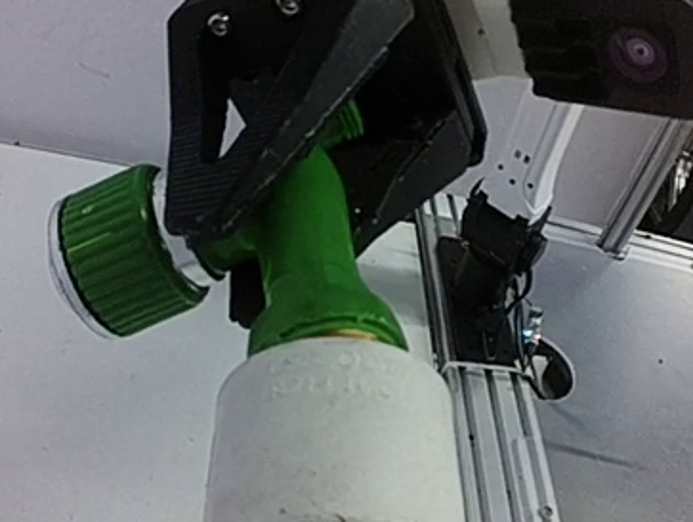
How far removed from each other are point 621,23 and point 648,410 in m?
0.65

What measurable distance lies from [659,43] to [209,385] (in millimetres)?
511

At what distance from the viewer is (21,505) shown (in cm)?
43.2

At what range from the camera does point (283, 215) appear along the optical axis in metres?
0.13

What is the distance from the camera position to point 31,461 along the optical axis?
464 mm

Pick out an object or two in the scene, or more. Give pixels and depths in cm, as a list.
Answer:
- white fitting (329, 511): 7.1 cm

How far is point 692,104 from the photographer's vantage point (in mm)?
133

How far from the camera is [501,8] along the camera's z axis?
0.15 m

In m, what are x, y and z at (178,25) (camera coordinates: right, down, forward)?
(-0.044, -0.062, 0.160)

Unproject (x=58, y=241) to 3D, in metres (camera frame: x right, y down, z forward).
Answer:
(-0.065, -0.004, 0.138)

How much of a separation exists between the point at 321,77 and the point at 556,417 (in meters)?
0.58

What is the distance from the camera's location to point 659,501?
22.63 inches

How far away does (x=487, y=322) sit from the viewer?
699 mm

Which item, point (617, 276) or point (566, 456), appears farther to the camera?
point (617, 276)

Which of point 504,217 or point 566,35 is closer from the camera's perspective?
point 566,35

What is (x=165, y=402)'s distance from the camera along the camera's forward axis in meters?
0.55

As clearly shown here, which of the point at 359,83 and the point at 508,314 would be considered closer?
the point at 359,83

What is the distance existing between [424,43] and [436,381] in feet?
0.33
